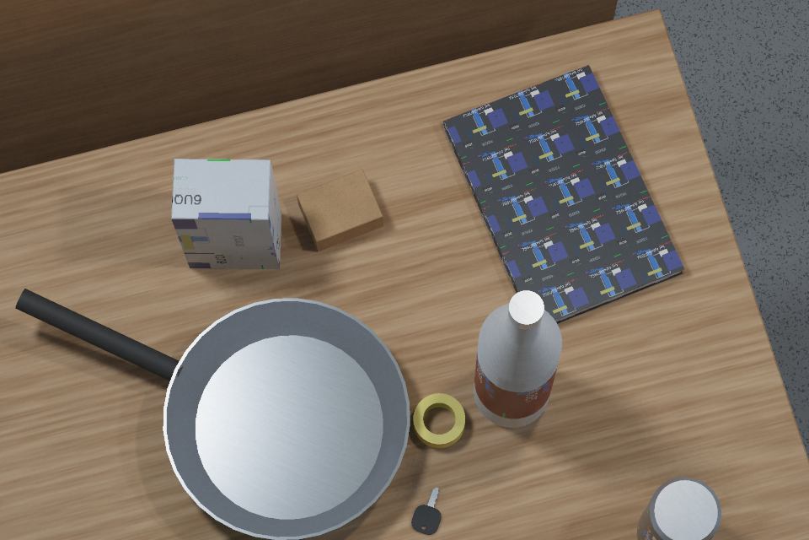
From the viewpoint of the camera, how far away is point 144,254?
81.31 inches

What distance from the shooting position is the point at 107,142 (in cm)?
239.3

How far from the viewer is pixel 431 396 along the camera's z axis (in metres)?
2.000

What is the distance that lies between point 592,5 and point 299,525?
2.534 ft

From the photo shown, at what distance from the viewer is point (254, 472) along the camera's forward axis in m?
1.995

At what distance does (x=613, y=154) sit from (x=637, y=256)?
110 millimetres

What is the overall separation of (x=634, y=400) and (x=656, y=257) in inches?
5.75

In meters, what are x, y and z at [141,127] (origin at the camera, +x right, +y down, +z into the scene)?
(-0.308, -0.166, 2.380)

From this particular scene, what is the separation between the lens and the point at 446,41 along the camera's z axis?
2376 millimetres

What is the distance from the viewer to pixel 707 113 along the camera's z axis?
311.3 cm

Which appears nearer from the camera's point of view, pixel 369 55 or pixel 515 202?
pixel 515 202

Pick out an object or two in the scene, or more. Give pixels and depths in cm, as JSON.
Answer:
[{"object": "book", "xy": [563, 196], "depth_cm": 206.1}, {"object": "pan", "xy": [272, 413], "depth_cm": 201.2}]

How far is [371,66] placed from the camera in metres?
2.386

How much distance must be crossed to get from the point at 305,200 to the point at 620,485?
0.423m

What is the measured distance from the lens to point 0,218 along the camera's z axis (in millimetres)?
2078

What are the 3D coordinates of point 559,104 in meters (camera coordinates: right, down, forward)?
(0.159, -0.171, 2.091)

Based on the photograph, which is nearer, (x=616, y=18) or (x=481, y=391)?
(x=481, y=391)

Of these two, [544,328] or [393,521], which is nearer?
[544,328]
